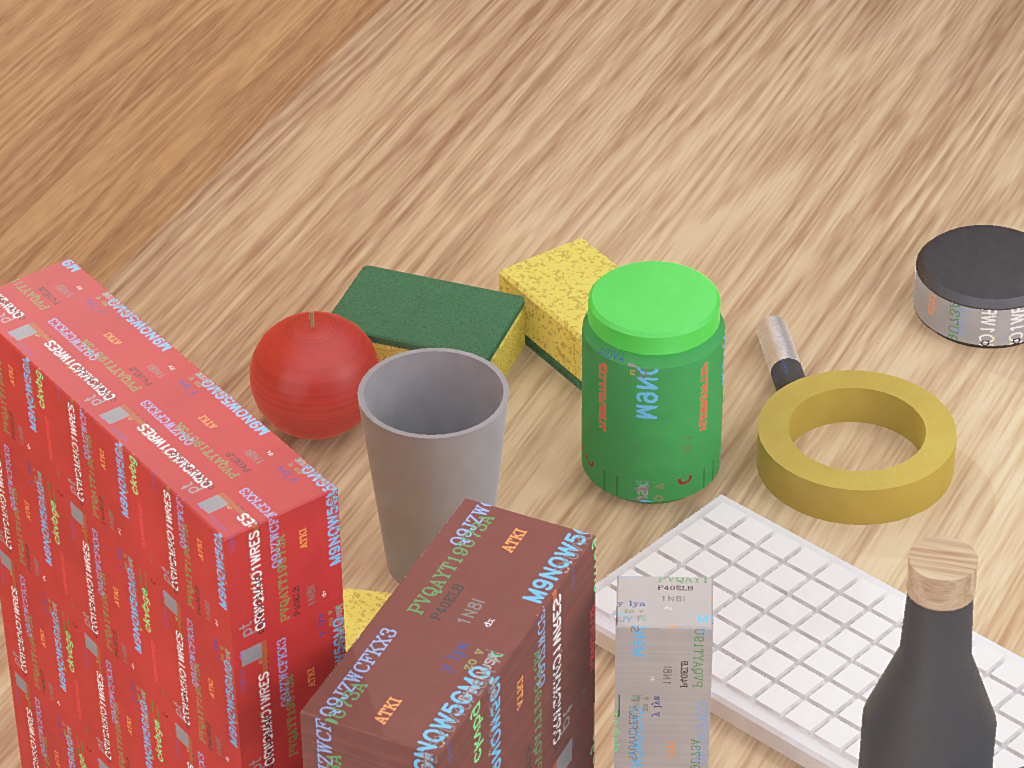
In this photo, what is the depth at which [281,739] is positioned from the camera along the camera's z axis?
1.473 meters

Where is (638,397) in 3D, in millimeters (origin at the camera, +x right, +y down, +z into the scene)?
(68, 7, 1822)

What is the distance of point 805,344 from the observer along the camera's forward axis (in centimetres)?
199.0

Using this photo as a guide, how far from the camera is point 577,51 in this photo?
2.257 meters

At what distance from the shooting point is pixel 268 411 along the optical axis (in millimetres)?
1895

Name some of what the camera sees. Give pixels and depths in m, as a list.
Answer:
- cup [430, 443]: 1.736 m
- jar [652, 382]: 1.814 m

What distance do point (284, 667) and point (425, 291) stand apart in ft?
1.813

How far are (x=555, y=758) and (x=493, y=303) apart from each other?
47.7 centimetres

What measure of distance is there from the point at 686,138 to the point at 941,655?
2.443 feet

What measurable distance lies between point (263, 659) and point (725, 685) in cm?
36.1

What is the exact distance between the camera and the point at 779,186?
212.5cm

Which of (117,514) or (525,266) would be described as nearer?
(117,514)

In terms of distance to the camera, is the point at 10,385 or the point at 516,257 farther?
the point at 516,257

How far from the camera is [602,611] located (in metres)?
1.774

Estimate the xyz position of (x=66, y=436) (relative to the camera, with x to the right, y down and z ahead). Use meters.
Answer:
(-0.194, 0.023, 1.488)

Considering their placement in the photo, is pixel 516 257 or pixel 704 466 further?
pixel 516 257

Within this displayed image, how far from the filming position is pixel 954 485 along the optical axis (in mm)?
1882

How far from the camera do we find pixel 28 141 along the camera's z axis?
191.8cm
